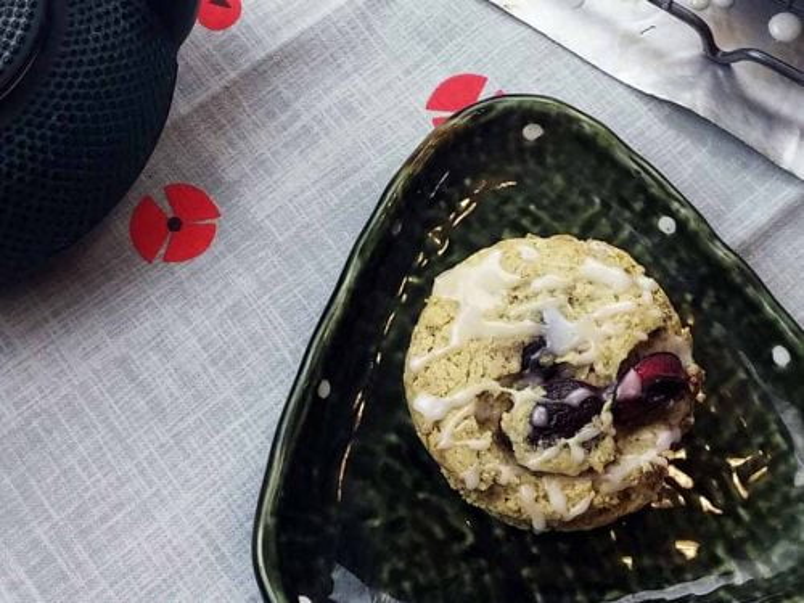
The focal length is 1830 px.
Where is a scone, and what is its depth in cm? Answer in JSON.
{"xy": [550, 381], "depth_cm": 44.6}
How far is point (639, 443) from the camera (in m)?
0.448
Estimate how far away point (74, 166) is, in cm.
45.1
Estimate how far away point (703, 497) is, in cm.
46.3
